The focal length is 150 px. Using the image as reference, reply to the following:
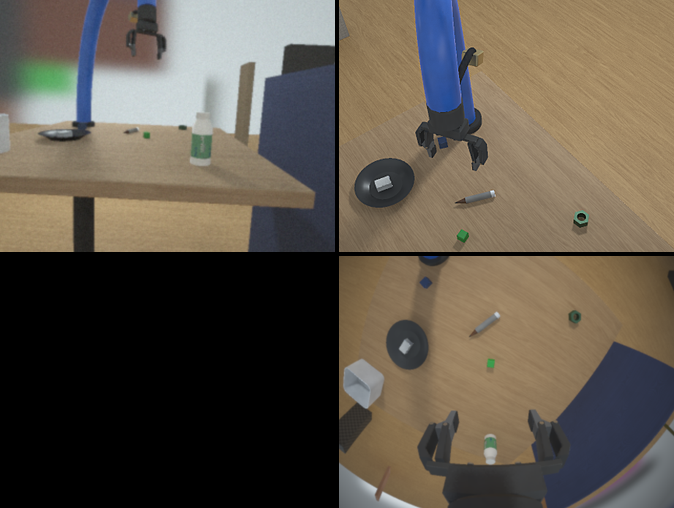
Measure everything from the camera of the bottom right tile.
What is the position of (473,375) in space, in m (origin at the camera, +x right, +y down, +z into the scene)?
(-0.093, -0.017, 0.434)

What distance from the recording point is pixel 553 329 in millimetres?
395

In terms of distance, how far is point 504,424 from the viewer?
52.5 centimetres

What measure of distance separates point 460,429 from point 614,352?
0.76 m

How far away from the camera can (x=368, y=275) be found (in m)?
0.66

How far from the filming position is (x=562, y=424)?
757 mm

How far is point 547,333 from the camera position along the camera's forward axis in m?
0.40

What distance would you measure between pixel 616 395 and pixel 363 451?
10.120ft

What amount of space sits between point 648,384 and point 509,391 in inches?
20.64

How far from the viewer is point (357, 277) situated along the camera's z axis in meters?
0.63

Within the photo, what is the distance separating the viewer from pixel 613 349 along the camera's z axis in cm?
63.3

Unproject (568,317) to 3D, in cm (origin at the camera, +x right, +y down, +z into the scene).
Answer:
(17.6, -17.6, 38.0)

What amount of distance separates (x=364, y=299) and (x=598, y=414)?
1.75 m

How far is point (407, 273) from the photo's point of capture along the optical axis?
0.28 metres

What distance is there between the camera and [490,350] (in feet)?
1.33

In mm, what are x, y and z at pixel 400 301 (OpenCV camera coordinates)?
(-291, -217, 313)

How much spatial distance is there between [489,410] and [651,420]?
0.56 metres

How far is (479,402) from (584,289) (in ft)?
1.53
